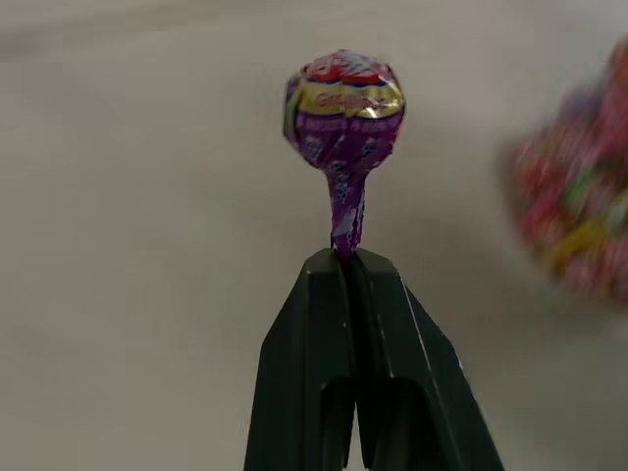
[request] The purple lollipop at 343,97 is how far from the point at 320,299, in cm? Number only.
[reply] 4.5
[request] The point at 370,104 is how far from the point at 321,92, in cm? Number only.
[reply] 1.2
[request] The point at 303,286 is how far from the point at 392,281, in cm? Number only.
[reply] 1.7
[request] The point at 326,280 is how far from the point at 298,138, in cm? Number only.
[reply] 3.6
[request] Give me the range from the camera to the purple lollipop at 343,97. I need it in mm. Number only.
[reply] 85
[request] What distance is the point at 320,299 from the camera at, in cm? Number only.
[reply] 7.0
